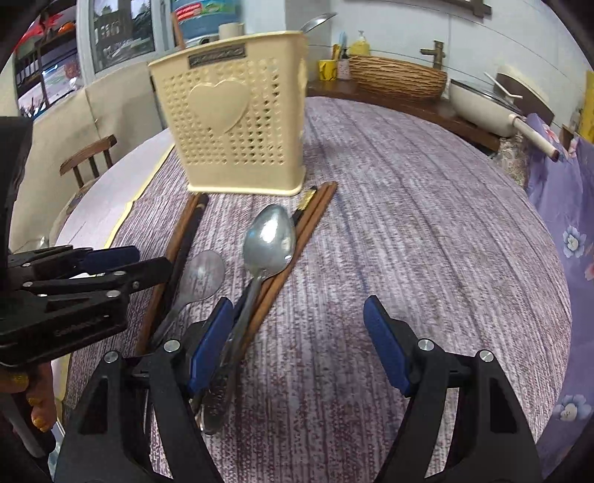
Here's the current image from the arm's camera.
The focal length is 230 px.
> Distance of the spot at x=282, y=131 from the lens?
17.4 cm
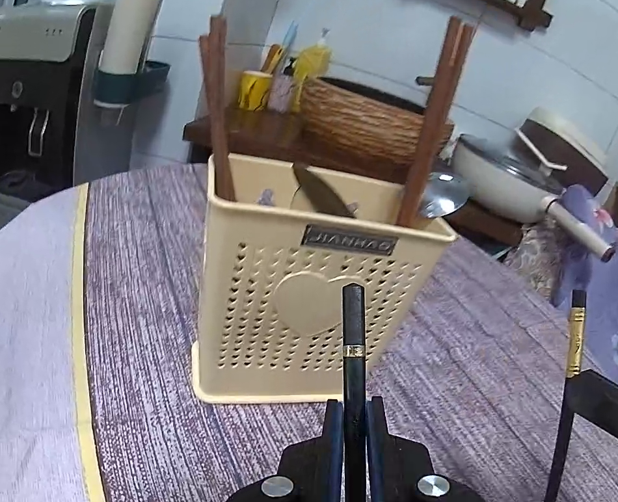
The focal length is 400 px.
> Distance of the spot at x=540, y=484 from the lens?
24.8 cm
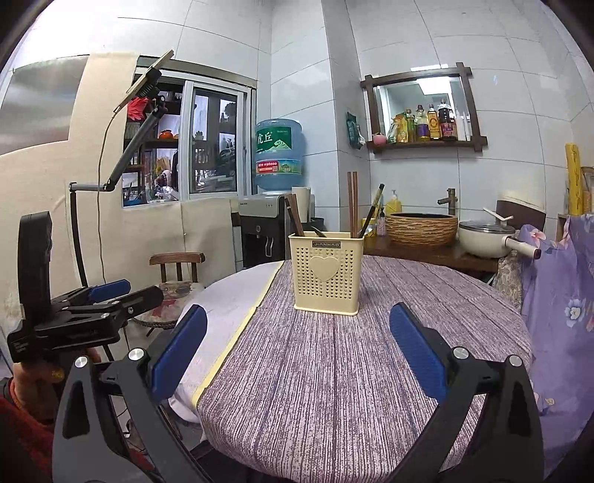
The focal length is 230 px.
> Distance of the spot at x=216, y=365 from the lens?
27.8 cm
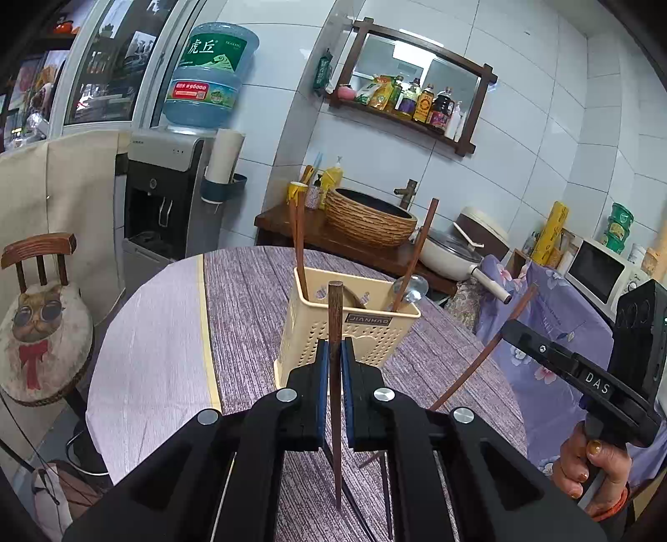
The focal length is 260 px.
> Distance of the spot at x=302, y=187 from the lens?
107.7 cm
